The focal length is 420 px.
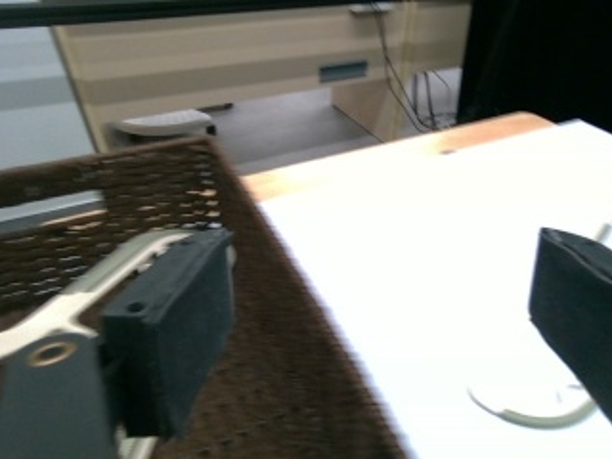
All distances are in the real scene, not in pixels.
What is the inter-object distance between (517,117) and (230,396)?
675 millimetres

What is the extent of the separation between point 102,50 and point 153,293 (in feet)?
4.648

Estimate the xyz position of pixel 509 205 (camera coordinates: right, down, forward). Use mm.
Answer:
(237, -28, 464)

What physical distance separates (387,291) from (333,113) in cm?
191.3

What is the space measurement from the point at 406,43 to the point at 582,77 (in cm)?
69.2

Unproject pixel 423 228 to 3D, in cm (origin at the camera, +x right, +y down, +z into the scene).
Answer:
(12.6, -0.1, 43.4)

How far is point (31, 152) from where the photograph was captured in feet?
4.218

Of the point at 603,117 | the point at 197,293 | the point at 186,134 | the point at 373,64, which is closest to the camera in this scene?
the point at 197,293

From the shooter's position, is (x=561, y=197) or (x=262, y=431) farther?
(x=561, y=197)

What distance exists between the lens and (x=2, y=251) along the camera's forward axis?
12.94 inches

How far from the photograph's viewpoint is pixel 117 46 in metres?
1.267

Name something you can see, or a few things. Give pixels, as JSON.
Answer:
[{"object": "basket wall", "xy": [297, 316]}]

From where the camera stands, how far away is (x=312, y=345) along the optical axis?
0.209 metres

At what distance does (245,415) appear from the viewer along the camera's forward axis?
0.907ft

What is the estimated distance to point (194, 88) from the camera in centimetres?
142.2

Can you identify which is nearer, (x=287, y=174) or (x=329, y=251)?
(x=329, y=251)

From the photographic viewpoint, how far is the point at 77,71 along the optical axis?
1265mm

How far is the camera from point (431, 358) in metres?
0.309
